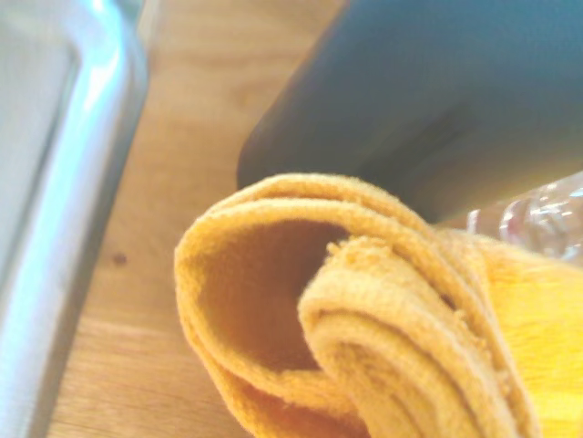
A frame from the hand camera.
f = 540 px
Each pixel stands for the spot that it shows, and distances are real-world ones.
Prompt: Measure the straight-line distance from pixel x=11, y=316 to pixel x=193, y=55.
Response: The distance is about 130 millimetres.

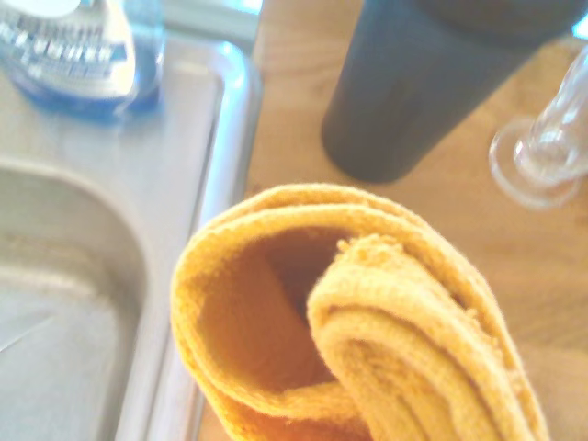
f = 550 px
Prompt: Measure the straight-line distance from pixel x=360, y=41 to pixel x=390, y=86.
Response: The distance is about 27 millimetres.

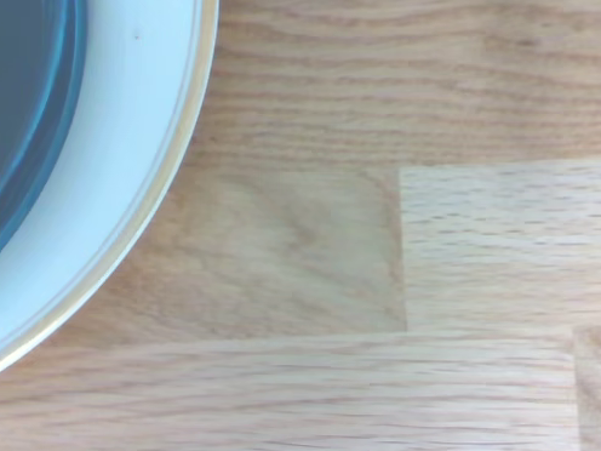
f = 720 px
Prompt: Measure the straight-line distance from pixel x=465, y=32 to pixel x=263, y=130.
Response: The distance is about 69 millimetres.

